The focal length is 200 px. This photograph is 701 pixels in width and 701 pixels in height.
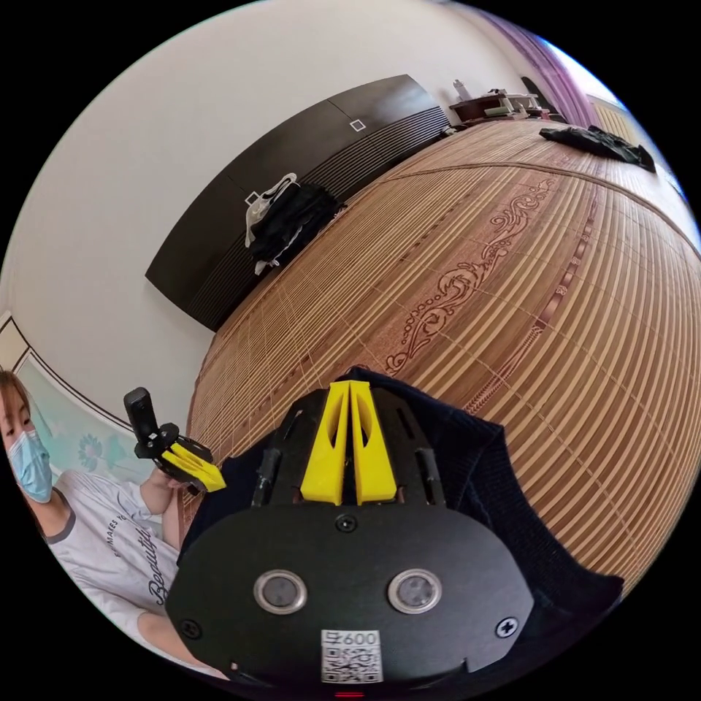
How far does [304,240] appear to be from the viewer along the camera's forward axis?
2.852 feet

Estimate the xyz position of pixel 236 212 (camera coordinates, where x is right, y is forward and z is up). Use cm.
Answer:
(-80.1, 110.2, 104.1)

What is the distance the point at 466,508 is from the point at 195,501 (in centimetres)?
72.9

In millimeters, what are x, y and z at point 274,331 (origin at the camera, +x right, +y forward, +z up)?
(-230, 596, 86)

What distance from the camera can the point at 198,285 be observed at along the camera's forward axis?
127.6 cm

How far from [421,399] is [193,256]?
1.77m

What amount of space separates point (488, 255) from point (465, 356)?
17.4cm

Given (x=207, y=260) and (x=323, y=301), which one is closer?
(x=323, y=301)

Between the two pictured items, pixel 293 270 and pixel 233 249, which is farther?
pixel 233 249

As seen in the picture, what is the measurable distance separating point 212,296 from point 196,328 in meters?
0.35

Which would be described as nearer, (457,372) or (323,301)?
(457,372)

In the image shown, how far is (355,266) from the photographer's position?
18.99 inches

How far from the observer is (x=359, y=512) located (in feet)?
0.15

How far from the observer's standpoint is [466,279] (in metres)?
0.26

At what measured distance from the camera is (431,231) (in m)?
0.36

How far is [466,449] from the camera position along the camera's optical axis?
160mm

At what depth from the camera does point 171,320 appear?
1.34 meters

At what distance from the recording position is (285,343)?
1.680 ft

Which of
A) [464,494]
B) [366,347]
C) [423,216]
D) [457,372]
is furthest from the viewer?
[423,216]

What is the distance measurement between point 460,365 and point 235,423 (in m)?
0.53

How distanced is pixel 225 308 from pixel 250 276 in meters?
0.33

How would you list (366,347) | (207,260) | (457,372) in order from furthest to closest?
(207,260), (366,347), (457,372)

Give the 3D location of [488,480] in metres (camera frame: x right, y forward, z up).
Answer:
(0.122, 0.137, -0.106)
